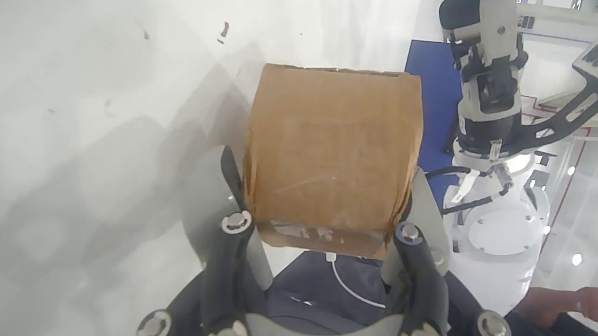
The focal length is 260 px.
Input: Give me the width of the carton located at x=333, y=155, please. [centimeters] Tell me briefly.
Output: 7.4 cm or so.
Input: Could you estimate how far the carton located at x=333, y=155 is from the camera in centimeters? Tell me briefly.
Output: Somewhere near 11.0 cm.
